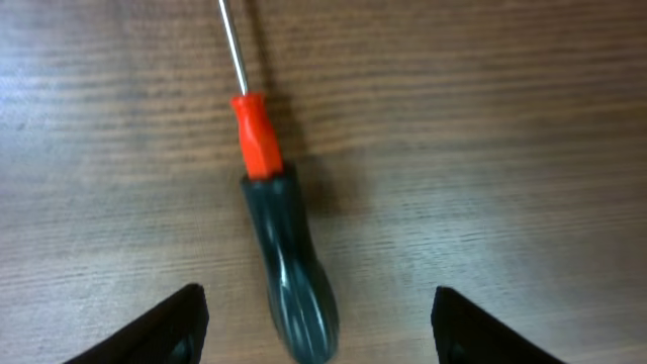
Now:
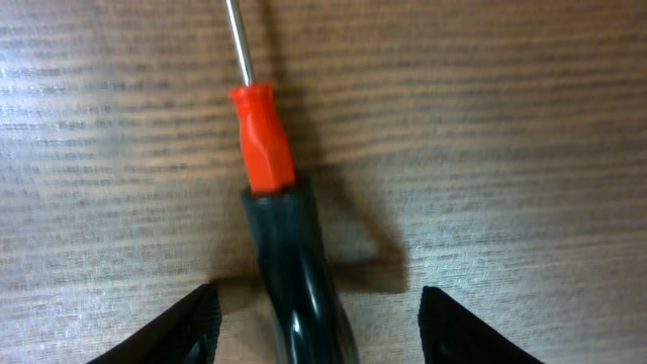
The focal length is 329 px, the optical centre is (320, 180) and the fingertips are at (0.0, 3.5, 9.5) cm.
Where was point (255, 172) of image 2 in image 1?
[251, 163]
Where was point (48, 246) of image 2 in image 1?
[85, 225]
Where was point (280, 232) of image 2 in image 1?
[271, 210]
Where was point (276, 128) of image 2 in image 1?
[267, 128]
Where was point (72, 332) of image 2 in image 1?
[104, 295]
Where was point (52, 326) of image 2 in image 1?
[88, 291]
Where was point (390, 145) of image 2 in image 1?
[362, 139]
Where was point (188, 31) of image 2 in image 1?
[197, 51]
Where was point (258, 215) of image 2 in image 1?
[254, 197]
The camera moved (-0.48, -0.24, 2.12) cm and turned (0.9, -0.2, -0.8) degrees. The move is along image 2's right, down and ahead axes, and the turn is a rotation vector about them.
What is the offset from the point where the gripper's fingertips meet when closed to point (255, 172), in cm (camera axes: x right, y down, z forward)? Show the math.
In image 1: (251, 163)
Lens distortion: small
With the camera's turn undone = (251, 163) rotated by (-0.9, 0.2, 0.8) degrees = (252, 167)
Disparity in y = 167 − 172 = -5 px, too small to triangulate
Estimated depth ≈ 7.7 cm
Right of the camera = (x − centre x) × depth / focal length = (255 − 320) × 7.7 / 329 = -1.5 cm
Down from the camera = (y − centre y) × depth / focal length = (172 − 180) × 7.7 / 329 = -0.2 cm
Offset = (right, down, depth) − fingertips = (-1.5, -0.2, 7.7) − (0.0, 3.5, 9.5) = (-1.5, -3.7, -1.8) cm
Between the fingers? no
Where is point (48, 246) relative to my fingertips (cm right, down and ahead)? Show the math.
In image 1: (85, 225)
Lens distortion: small
With the camera's turn undone = (85, 225) rotated by (-0.9, 0.2, 0.8) degrees = (86, 227)
Disparity in x = 86 − 48 = 38 px
Pixels from centre = 86 − 320 = -234 px
Depth = (focal length × move right − pixels from centre × move ahead) / disparity = (329 × (-0.48) − (-234) × 2.12) / 38 = (-157.92 − (-496.08)) / 38 = 338.16 / 38 = 8.9 cm
Right of the camera ≈ -7.5 cm
Down from the camera ≈ 1.8 cm
Offset = (right, down, depth) − fingertips = (-7.5, 1.8, 8.9) − (0.0, 3.5, 9.5) = (-7.5, -1.7, -0.6) cm
Between the fingers? no
